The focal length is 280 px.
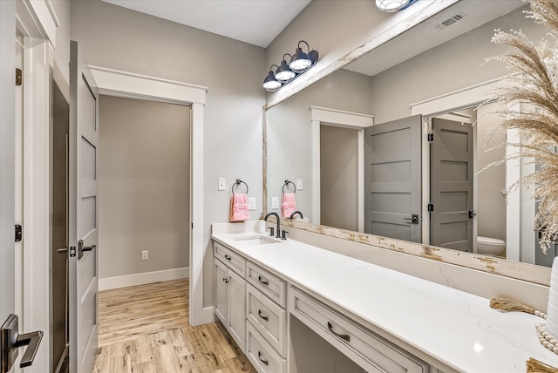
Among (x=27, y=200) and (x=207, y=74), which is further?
(x=207, y=74)

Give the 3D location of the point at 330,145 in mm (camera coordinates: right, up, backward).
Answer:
(388, 315, -2158)

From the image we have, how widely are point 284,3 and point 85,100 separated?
167 cm

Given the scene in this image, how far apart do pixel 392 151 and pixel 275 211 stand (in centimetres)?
141

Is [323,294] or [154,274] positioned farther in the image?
[154,274]

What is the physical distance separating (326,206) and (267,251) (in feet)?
1.86

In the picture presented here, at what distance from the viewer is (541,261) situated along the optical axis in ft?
3.33

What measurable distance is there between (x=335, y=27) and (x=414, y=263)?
5.42 feet

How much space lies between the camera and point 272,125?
2832 millimetres

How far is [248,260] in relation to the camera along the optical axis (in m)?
1.90

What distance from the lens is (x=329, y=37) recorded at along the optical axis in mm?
2084

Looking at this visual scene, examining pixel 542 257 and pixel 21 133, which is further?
pixel 21 133

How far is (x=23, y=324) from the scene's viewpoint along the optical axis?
135 cm

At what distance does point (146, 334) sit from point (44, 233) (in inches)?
55.4

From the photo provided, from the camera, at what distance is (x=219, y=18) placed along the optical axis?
2.48 meters

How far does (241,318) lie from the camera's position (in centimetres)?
200

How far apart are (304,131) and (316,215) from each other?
0.73 m

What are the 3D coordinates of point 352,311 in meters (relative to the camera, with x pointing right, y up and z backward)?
(0.26, -0.45, -1.02)

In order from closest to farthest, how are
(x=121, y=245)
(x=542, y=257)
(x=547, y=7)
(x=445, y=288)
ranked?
(x=547, y=7)
(x=542, y=257)
(x=445, y=288)
(x=121, y=245)

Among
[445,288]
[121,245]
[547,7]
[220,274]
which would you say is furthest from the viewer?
[121,245]

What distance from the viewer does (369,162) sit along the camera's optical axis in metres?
1.77

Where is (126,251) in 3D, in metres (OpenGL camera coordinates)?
(-1.91, -0.82, -3.57)

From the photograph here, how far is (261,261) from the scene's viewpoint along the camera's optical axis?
169 cm
